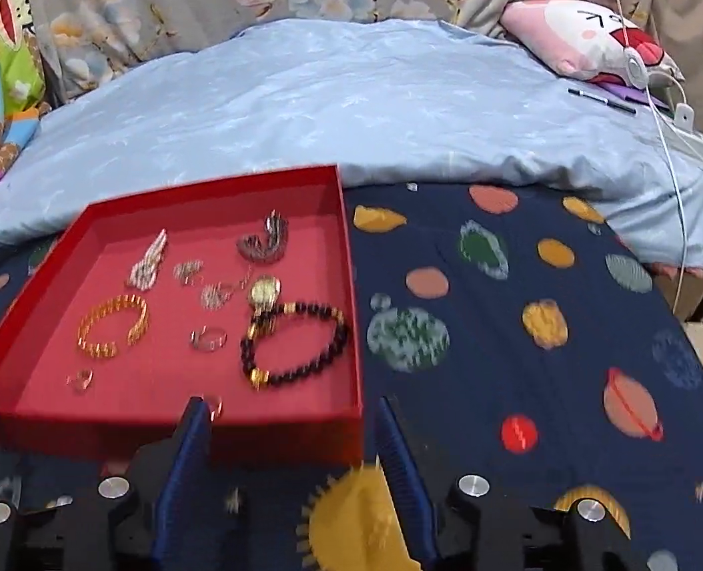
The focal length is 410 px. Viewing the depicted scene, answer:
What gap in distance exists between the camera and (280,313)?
0.263 metres

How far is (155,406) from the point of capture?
219mm

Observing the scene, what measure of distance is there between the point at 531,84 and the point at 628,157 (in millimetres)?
318

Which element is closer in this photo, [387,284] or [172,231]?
[387,284]

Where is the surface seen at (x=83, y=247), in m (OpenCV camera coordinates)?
(-0.244, -0.038, 0.321)

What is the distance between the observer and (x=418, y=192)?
0.375 meters

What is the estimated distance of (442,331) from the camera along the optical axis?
0.839ft

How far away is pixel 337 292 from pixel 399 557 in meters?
0.179

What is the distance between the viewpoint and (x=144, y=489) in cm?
6.9

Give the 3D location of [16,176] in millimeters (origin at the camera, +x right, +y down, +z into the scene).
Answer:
(-496, -176, 456)

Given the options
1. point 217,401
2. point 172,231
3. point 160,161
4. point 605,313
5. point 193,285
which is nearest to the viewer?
point 217,401

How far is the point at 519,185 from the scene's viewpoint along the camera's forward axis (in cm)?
39.6

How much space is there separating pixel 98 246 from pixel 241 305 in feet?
0.604

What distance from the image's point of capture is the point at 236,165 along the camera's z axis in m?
0.387

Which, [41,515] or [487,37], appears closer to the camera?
[41,515]

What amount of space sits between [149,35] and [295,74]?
0.583 metres

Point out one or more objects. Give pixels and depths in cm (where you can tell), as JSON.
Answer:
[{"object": "dark beaded bracelet", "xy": [295, 343]}, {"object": "dark blue planet-print cloth", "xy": [523, 338], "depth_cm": 24.8}, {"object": "light blue quilt", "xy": [357, 98], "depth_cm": 54.4}, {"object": "red tray", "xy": [37, 285], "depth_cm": 25.1}, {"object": "gold watch", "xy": [265, 293], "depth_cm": 27.3}, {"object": "pink plush", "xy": [583, 38], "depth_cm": 67.2}]

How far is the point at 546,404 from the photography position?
0.209m
